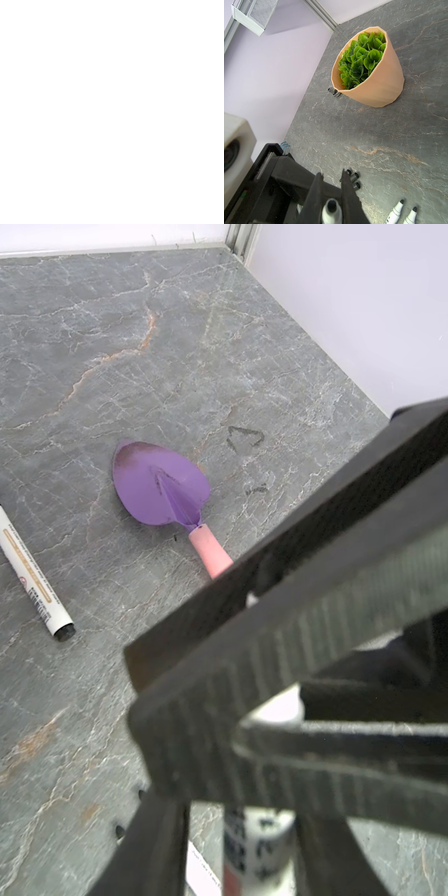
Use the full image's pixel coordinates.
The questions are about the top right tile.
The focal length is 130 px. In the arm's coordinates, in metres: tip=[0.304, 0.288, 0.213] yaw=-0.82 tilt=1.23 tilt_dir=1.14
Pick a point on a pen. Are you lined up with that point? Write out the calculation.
Pen: pixel (331, 212)
Going straight down, the gripper lands at: (329, 179)
Offset right in the image ≈ 0.015 m
Offset up in the image ≈ -0.017 m
Image right, in the arm's axes = (cos(yaw), sin(yaw)) = (cos(-0.82), sin(-0.82)) = (0.682, -0.731)
Image up, in the arm's axes = (-sin(yaw), cos(yaw)) = (0.731, 0.682)
Move = offset right * image right + offset up * image up = 0.015 * (0.682, -0.731) + (-0.017) * (0.731, 0.682) = (-0.002, -0.023) m
New position = tip + move = (0.304, 0.288) + (-0.002, -0.023) = (0.302, 0.265) m
Distance to move = sqrt((-0.002)^2 + (-0.023)^2) = 0.023 m
Lined up (within 0.02 m)? 0.023 >= 0.02, so no
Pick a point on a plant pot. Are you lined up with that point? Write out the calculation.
Plant pot: pixel (382, 83)
Going straight down, the gripper lands at: (329, 179)
Offset right in the image ≈ 0.022 m
Offset up in the image ≈ 0.151 m
Image right, in the arm's axes = (cos(yaw), sin(yaw)) = (cos(-0.82), sin(-0.82)) = (0.682, -0.731)
Image up, in the arm's axes = (-sin(yaw), cos(yaw)) = (0.731, 0.682)
Move = offset right * image right + offset up * image up = 0.022 * (0.682, -0.731) + 0.151 * (0.731, 0.682) = (0.125, 0.087) m
New position = tip + move = (0.304, 0.288) + (0.125, 0.087) = (0.429, 0.375) m
Distance to move = sqrt(0.125^2 + 0.087^2) = 0.152 m
Lined up (within 0.02 m)? 0.152 >= 0.02, so no
